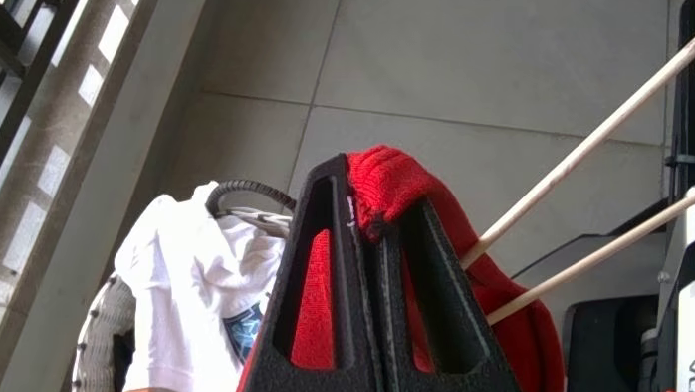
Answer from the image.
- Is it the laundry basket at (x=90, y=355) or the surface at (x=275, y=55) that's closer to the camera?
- The laundry basket at (x=90, y=355).
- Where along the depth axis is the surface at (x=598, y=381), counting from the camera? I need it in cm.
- 72.4 centimeters.
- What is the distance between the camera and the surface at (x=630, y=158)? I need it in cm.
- 110.5 centimeters.
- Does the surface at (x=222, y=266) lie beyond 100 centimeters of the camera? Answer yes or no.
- No.
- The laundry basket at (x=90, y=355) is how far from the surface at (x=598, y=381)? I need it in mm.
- 570 millimeters.
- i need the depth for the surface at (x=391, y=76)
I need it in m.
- 1.222 meters.
